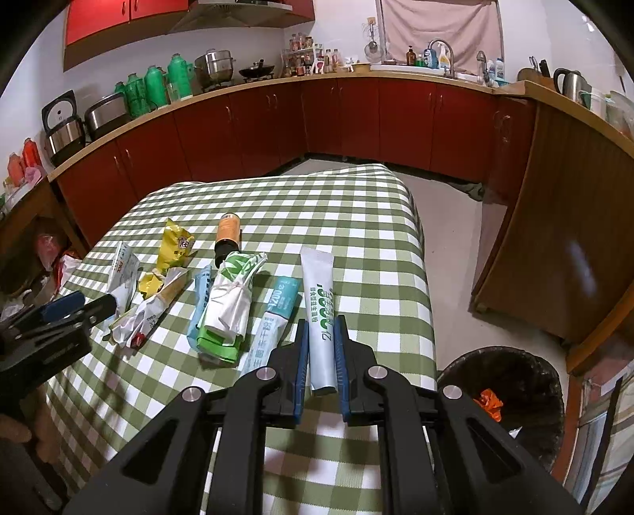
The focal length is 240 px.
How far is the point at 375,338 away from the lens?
0.15 m

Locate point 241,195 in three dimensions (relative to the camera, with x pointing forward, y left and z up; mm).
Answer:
(323, 113, 101)

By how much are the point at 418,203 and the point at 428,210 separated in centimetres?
9.1

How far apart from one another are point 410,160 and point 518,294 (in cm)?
129.6

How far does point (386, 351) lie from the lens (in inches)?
5.61

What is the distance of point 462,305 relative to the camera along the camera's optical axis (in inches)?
31.52

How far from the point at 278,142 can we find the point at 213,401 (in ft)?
6.11

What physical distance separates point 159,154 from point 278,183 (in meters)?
1.08

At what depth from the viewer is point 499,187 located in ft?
2.29

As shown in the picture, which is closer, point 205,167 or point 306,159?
point 205,167

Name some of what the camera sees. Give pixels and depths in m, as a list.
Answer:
- white-and-green wrapper (234, 301): 0.150 m
- dark bin (511, 392): 0.221 m
- white-and-green tube (320, 317): 0.115 m
- green-checked counter (357, 246): 0.218 m

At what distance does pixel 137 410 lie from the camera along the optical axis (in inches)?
4.40

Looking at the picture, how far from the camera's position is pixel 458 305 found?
0.81m

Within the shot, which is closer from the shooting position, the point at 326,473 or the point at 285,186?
the point at 326,473

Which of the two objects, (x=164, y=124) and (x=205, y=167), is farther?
(x=205, y=167)

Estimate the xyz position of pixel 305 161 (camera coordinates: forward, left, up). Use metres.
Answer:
(1.981, 0.136, 0.912)

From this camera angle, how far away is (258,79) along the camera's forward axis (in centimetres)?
144.9

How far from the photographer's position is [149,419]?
109 mm
